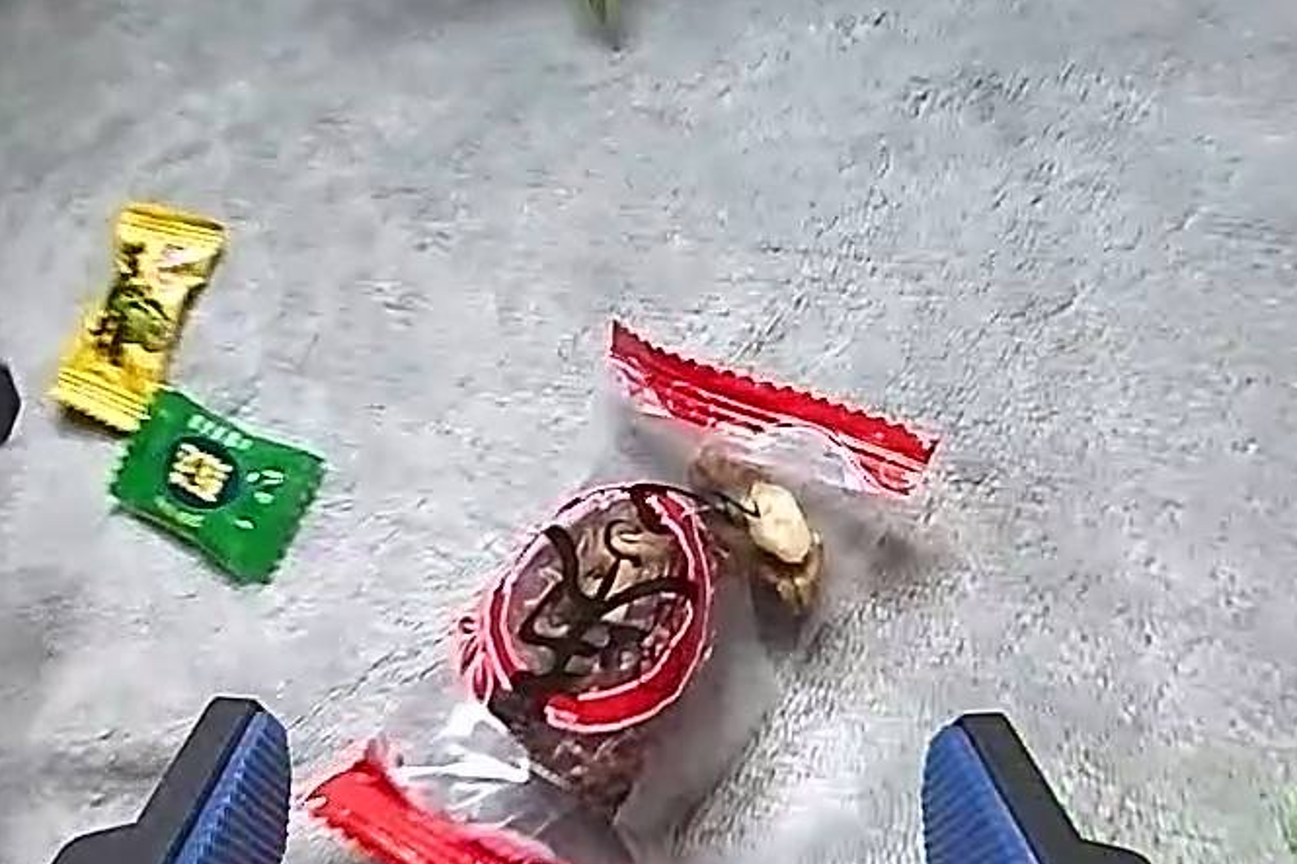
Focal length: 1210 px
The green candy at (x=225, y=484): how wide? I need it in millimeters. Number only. 24
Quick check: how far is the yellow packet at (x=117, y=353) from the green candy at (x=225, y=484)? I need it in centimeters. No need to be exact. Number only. 5
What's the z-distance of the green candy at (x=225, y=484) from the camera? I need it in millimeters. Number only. 215
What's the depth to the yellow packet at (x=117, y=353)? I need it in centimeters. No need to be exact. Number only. 24
